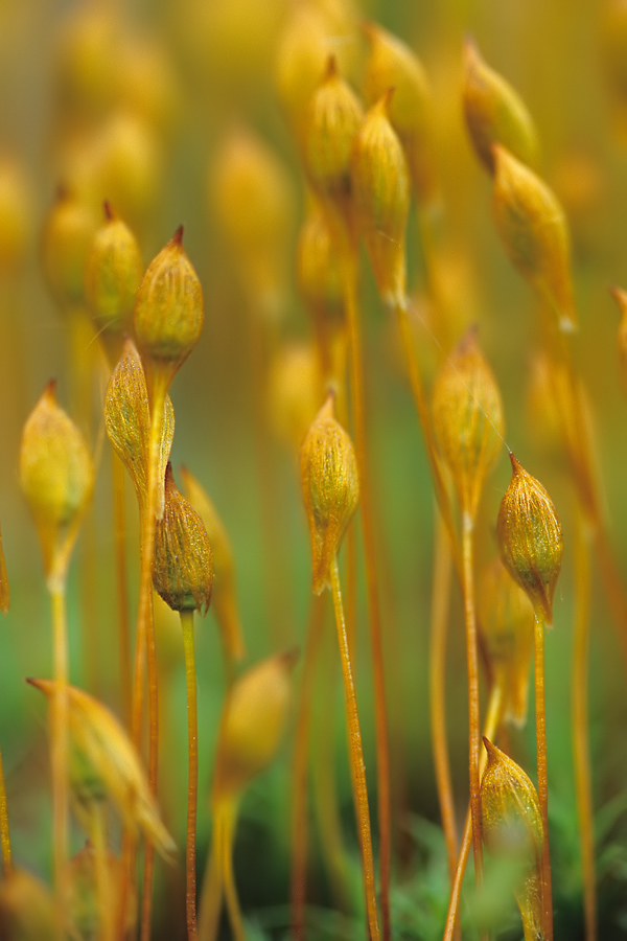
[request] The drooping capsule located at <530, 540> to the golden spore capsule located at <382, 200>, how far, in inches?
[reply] 0.5 inches
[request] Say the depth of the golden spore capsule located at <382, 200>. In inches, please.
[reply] 1.9 inches
